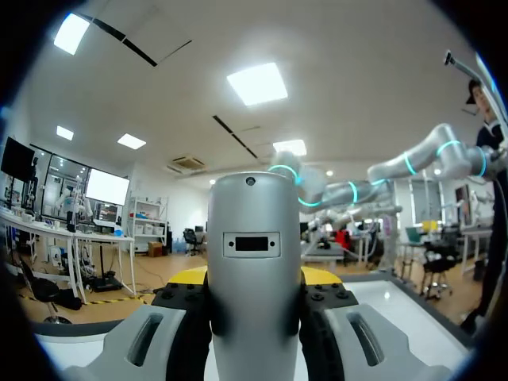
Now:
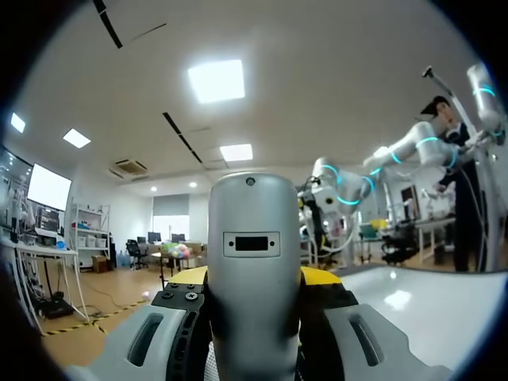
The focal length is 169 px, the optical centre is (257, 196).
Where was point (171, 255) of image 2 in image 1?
hidden
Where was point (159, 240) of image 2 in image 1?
hidden
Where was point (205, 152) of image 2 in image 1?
[259, 148]
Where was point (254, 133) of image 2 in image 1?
[304, 130]
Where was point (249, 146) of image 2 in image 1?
[302, 142]
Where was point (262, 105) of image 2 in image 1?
[307, 103]
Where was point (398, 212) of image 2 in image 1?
[450, 214]
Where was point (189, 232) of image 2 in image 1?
hidden
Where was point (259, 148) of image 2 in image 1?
[312, 143]
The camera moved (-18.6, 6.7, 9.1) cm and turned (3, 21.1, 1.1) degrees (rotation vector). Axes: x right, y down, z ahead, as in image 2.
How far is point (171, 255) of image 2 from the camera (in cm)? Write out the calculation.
Same point in image 1: hidden, so can't triangulate
Depth by eye: about 168.4 cm
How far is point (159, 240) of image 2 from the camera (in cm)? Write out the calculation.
Same point in image 1: hidden, so can't triangulate
Depth by eye: about 470.6 cm
